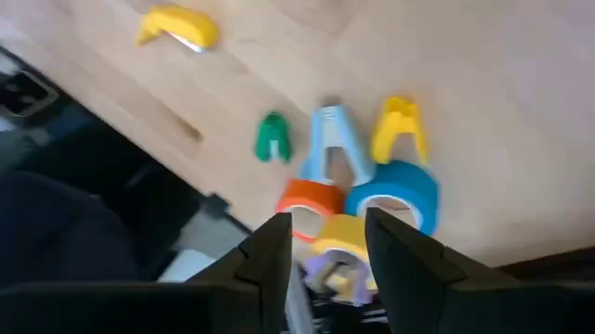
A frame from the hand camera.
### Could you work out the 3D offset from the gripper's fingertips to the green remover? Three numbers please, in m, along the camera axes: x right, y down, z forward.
-0.029, -0.042, 0.109

